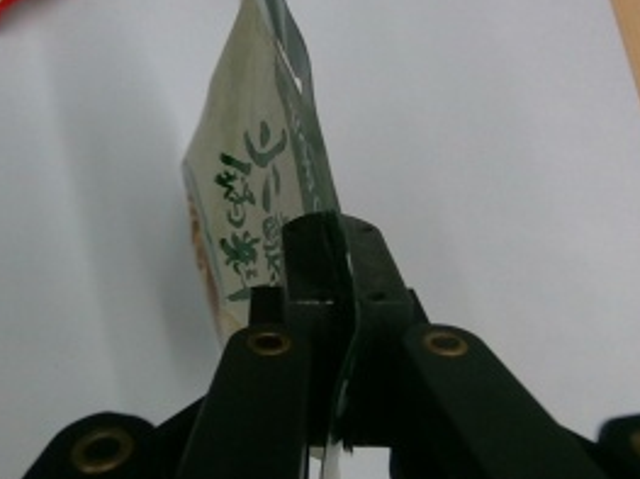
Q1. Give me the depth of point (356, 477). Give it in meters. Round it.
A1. 0.28 meters

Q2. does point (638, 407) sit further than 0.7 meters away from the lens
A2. no

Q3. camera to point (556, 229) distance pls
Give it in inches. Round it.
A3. 13 inches

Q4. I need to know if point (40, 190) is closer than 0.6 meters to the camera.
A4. yes

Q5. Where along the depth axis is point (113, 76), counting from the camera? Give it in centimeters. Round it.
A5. 27 centimeters

